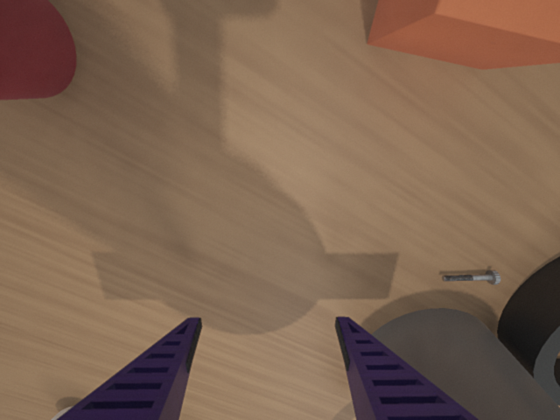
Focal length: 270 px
The camera is separated from the bolt at (x=488, y=276) by 13.6 centimeters.
The surface at (x=322, y=333) sits 15.4 centimeters from the camera.
Of the surface at (x=205, y=397) and the surface at (x=385, y=100), the one nearer the lens is the surface at (x=385, y=100).
Looking through the camera, the surface at (x=360, y=188) is about 12.0 centimeters away.
In this photo, of the surface at (x=457, y=171) and the surface at (x=284, y=334), the more distant one is the surface at (x=284, y=334).
